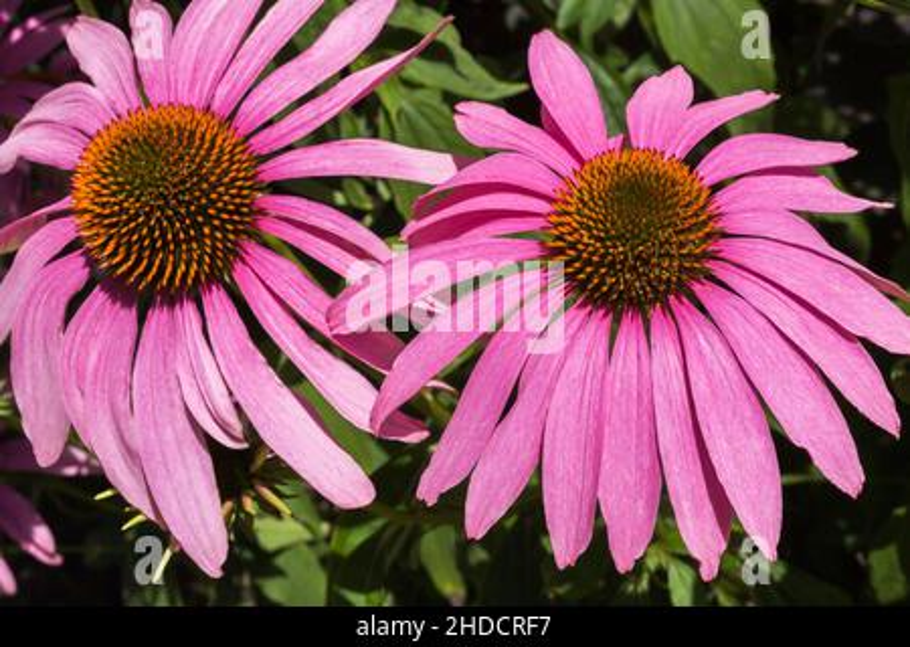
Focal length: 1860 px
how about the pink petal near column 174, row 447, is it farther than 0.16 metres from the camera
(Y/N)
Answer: Y
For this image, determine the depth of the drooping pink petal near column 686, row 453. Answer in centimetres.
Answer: That's 30.3 centimetres.
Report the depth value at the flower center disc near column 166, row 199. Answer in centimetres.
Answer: The depth is 32.8 centimetres.
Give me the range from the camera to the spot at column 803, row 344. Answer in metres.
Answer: Depth: 0.306 metres.
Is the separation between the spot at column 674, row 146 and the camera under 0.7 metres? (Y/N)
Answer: Y
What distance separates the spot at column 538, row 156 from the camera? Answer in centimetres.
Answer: I'd say 32.5 centimetres.
